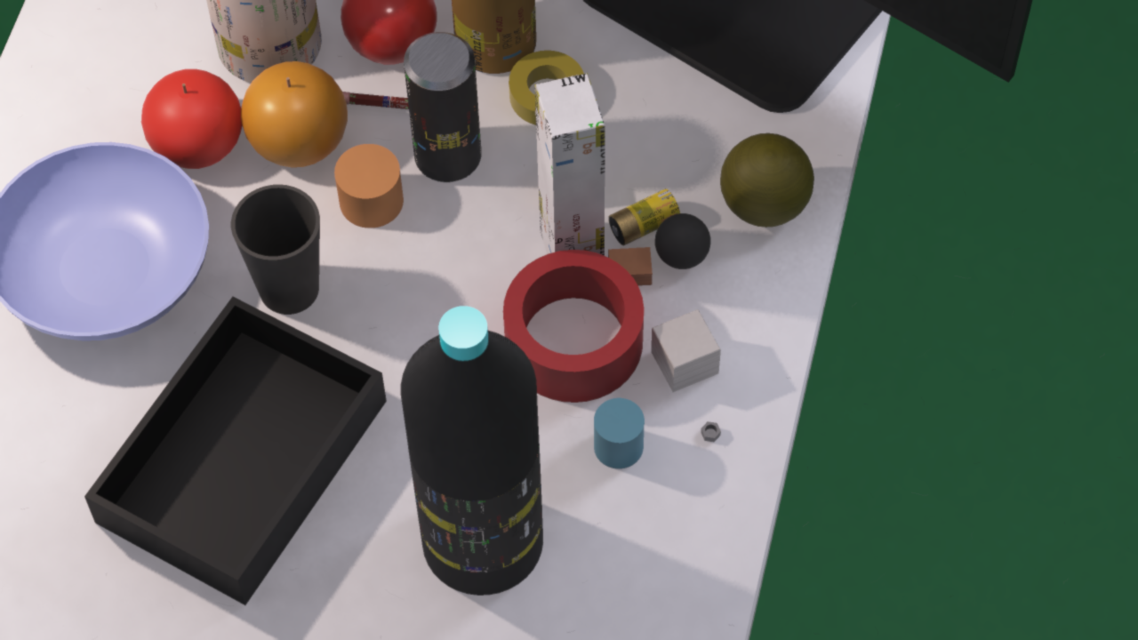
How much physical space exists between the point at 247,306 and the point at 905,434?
3.871 ft

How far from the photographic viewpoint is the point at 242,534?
6.017ft

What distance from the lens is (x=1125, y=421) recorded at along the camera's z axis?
2.880 m

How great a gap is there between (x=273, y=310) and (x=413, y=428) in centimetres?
33.8

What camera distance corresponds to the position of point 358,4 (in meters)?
1.994

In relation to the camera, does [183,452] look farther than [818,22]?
No

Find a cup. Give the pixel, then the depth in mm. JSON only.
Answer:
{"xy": [280, 234], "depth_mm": 1916}

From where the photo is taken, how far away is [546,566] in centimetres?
182.2

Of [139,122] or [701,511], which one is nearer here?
[701,511]

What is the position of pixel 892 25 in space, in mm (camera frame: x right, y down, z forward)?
(403, -368, 3160)

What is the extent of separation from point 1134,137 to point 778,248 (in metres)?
1.247

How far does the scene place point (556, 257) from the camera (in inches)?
74.63

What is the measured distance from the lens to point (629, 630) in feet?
5.896

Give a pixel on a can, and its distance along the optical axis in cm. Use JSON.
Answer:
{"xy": [443, 106], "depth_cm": 189.1}

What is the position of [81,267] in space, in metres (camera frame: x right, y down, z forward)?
(-0.375, -0.041, 1.947)

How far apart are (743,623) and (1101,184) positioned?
1.395 m

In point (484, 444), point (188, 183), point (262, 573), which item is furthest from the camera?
point (188, 183)

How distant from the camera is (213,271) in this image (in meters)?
1.948

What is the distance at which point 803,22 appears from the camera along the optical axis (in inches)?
80.64
